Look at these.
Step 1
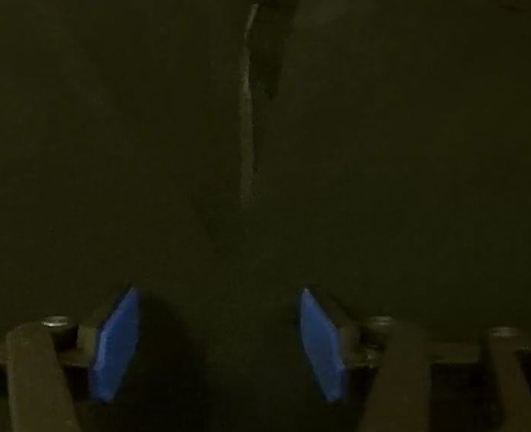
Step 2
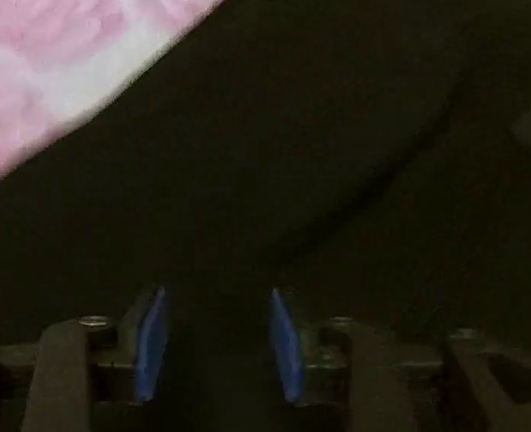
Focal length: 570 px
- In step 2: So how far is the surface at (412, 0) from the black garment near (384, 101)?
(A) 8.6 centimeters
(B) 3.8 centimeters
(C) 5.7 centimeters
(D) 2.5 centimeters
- A
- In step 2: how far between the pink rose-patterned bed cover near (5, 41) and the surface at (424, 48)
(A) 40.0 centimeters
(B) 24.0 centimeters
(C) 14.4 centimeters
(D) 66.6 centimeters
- B
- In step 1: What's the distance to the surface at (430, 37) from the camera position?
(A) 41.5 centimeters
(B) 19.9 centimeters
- B
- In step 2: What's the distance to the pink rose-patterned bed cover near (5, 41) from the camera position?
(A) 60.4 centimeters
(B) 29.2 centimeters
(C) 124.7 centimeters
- B
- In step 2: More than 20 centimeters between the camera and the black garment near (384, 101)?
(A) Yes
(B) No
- A
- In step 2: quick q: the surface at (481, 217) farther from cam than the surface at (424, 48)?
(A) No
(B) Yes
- A
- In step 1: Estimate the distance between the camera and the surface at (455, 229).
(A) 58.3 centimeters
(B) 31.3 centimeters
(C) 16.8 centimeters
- C
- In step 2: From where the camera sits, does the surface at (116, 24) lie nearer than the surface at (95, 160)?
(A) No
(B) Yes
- A
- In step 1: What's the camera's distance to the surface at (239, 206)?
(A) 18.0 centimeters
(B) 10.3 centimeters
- A
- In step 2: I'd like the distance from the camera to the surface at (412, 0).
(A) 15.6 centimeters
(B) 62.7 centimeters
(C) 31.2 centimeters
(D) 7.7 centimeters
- C
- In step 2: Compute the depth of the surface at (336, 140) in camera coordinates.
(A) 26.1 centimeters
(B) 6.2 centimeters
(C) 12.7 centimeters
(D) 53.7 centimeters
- A
